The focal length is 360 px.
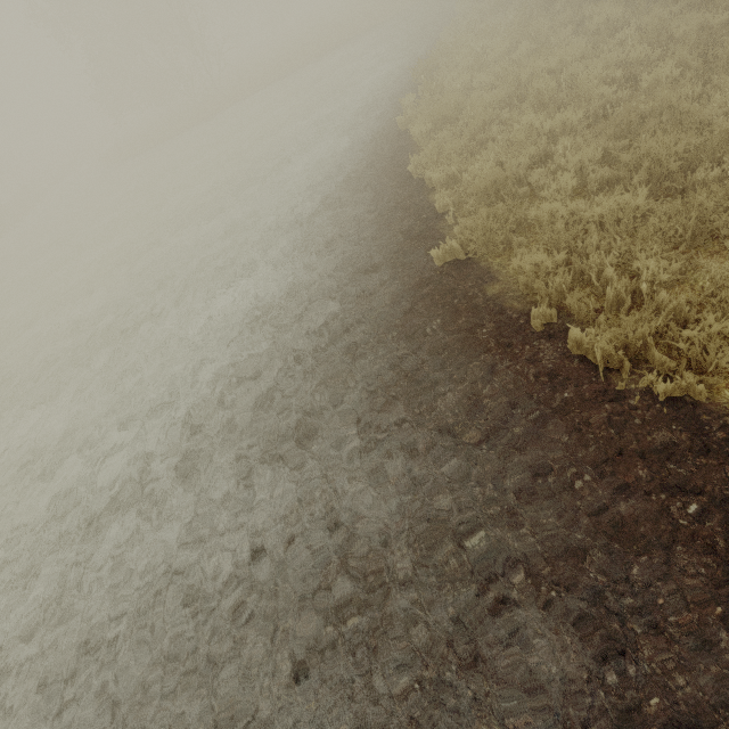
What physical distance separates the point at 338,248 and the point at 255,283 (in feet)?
6.55

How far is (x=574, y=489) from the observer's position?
3078mm

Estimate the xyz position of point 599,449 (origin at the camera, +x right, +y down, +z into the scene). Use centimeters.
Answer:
(205, 74, 318)

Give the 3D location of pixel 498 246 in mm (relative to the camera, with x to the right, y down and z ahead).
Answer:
(1873, -1650, 5102)

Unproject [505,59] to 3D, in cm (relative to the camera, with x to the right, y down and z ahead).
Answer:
(353, -765, 916)

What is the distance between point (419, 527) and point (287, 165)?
1255cm

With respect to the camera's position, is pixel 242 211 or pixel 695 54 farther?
pixel 242 211

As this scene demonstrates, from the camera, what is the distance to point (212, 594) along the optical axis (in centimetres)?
382

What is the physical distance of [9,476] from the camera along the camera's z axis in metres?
6.95

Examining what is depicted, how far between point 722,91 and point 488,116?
3430 millimetres

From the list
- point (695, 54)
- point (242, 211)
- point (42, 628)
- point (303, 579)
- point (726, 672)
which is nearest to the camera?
point (726, 672)

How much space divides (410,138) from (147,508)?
9801mm

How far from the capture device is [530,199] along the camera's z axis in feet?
18.9

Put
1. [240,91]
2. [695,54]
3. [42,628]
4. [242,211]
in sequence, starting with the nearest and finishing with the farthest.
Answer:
[42,628] → [695,54] → [242,211] → [240,91]

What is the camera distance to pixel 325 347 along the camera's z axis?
555 centimetres

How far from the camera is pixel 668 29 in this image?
255 inches

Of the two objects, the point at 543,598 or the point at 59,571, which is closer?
the point at 543,598

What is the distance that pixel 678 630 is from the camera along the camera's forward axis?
7.75ft

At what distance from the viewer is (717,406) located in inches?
119

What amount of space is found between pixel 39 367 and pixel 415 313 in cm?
1076

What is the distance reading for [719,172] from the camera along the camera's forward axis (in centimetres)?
425

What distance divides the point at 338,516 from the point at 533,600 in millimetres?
1868

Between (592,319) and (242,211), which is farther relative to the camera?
(242,211)
